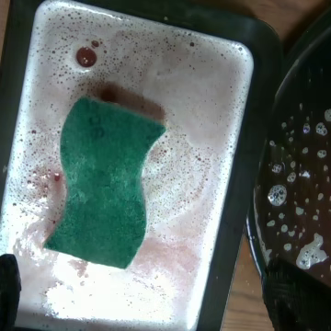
Q: Can you tell how far the wavy teal sponge at (106, 185) is from the camera? (in m)
A: 0.213
Q: Identify whichever of the spot at pixel (130, 154) and the spot at pixel (143, 265) lies farther from the camera.
A: spot at pixel (143, 265)
Q: Please tell me the depth of the spot at pixel (206, 199) as seen from the camera. (in m)
A: 0.251
Q: How far apart, point to point, are the wavy teal sponge at (106, 185) and the spot at pixel (298, 148)? (in m)
A: 0.165
